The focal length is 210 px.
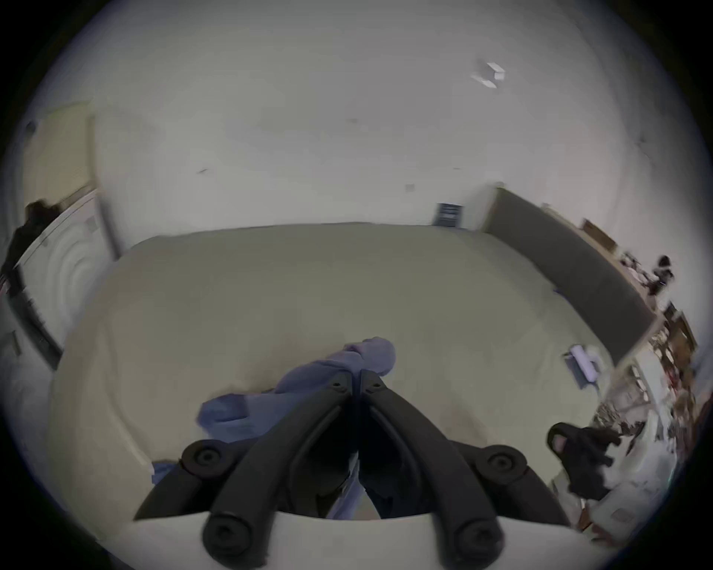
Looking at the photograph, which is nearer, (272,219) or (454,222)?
(272,219)

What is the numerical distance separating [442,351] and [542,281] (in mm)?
729

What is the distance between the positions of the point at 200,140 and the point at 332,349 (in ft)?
3.126

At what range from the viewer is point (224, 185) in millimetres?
730

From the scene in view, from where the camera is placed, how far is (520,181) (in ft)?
3.504

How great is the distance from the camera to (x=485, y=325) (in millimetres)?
530

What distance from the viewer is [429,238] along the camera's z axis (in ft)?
3.129

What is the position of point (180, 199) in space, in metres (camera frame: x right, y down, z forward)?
(-0.803, -0.396, 0.684)

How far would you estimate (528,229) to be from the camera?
0.846m

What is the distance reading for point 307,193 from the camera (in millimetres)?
869

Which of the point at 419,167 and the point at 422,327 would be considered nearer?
the point at 422,327

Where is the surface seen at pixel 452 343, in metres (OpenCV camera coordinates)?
(0.234, 0.141, 0.474)

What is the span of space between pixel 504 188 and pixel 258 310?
1.392 meters

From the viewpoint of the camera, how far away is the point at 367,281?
24.56 inches

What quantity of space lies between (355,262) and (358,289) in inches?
5.51

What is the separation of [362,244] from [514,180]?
48.23 inches

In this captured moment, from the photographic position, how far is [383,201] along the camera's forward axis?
0.993 meters

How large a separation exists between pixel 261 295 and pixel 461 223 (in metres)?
1.206

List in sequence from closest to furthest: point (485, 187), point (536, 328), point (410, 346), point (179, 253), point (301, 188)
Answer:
point (410, 346) < point (536, 328) < point (179, 253) < point (301, 188) < point (485, 187)

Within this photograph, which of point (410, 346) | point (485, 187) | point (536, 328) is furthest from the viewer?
point (485, 187)

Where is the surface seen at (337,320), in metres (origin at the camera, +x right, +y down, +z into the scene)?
(-0.046, 0.081, 0.490)

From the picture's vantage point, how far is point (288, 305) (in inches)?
19.93

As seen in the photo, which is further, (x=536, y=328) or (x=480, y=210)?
(x=480, y=210)
